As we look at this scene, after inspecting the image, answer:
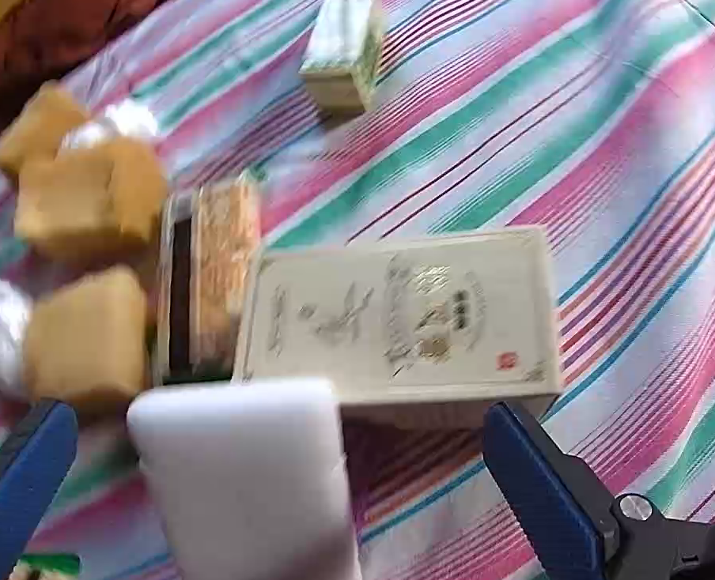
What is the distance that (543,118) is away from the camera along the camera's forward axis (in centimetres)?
21.4

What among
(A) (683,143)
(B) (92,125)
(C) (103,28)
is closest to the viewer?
(A) (683,143)

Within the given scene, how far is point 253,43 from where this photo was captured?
291mm

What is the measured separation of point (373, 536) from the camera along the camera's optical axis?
16.3cm

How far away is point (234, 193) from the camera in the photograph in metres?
0.22

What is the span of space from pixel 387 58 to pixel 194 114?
12.4cm

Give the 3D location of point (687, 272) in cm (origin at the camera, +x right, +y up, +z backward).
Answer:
(13.5, 0.5, -16.4)

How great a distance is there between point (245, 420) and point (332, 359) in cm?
3.4

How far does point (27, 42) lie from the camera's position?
39.3 cm

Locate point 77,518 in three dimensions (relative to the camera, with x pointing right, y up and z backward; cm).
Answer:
(-13.1, -11.6, -19.0)

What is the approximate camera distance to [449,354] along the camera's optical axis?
133mm

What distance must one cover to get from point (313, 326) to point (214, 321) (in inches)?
2.61

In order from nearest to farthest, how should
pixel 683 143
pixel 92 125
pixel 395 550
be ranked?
1. pixel 395 550
2. pixel 683 143
3. pixel 92 125

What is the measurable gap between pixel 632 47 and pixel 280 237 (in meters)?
0.21

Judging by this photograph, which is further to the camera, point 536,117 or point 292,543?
point 536,117

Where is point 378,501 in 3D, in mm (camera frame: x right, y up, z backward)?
(10, -78, -168)

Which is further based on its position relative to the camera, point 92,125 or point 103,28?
point 103,28

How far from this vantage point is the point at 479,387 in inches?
5.00

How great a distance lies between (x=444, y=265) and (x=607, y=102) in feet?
0.47

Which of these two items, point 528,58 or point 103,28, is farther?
point 103,28

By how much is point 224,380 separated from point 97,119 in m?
0.19

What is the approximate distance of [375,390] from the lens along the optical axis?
135 mm

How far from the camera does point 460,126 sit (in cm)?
22.5
